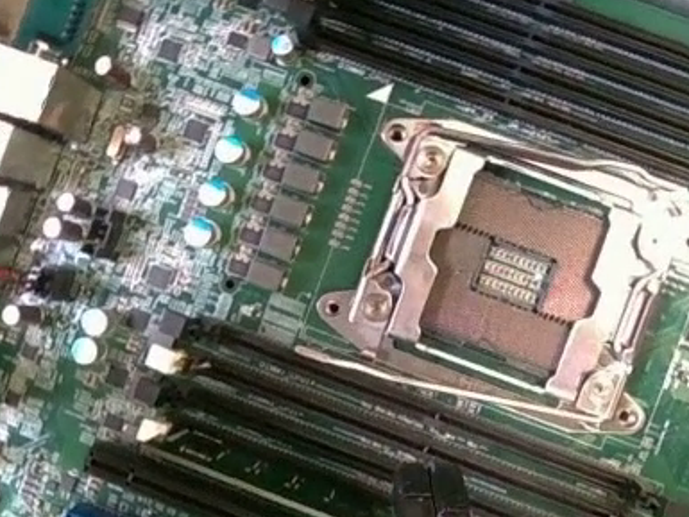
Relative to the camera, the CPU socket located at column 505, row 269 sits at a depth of 20.8 centimetres.
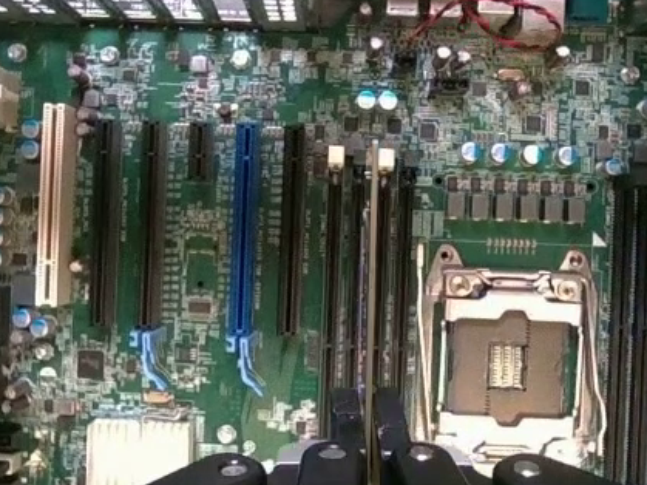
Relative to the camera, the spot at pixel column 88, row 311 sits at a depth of 26.6 centimetres.
